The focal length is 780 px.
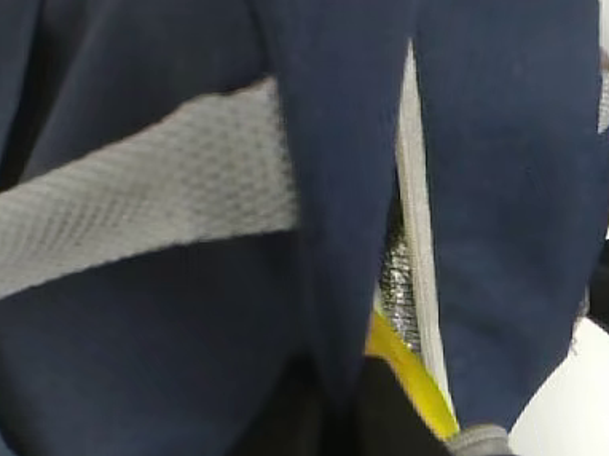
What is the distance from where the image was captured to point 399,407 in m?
0.099

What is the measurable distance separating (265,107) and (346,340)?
0.035 metres

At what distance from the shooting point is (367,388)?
104mm

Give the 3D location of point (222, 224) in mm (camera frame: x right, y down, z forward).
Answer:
(-11, -1, 108)

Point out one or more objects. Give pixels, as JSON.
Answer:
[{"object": "navy lunch bag", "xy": [136, 51]}, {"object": "yellow banana", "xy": [410, 372]}]

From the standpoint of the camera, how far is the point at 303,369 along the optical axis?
0.361ft

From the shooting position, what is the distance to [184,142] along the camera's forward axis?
0.343 ft

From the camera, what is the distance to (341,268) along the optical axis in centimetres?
11.0

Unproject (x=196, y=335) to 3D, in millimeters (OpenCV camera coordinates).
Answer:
(-18, 18, 128)

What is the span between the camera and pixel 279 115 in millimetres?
104

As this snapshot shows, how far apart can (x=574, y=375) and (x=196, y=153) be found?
31.4 centimetres

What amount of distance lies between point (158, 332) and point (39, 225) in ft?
0.098

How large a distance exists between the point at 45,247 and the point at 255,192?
0.100 ft

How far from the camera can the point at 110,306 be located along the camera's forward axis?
0.131 meters

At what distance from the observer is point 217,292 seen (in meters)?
0.125
